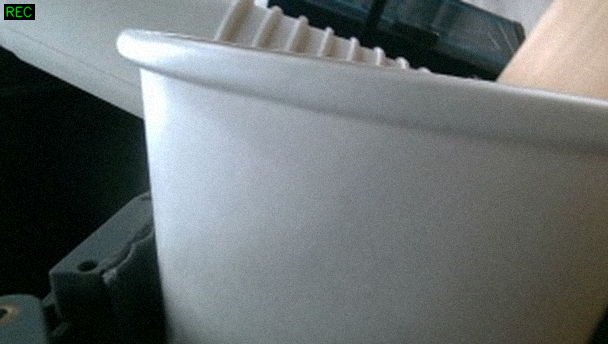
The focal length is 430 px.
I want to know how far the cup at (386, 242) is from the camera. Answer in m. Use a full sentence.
Looking through the camera, the cup at (386, 242) is about 0.048 m away.
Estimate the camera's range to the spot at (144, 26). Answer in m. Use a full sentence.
The estimated depth of the spot at (144, 26) from the camera is 0.199 m.
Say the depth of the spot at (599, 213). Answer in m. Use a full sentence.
The spot at (599, 213) appears at a camera distance of 0.047 m.
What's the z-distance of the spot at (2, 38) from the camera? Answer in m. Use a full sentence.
From where the picture was taken, the spot at (2, 38) is about 0.220 m away.
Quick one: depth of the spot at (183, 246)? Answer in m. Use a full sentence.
The distance from the camera to the spot at (183, 246) comes out to 0.062 m.
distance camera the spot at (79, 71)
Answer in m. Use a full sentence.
Relative to the camera, the spot at (79, 71) sits at a depth of 0.214 m.
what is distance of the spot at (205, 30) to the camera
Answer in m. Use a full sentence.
From the look of it, the spot at (205, 30) is 0.199 m from the camera.
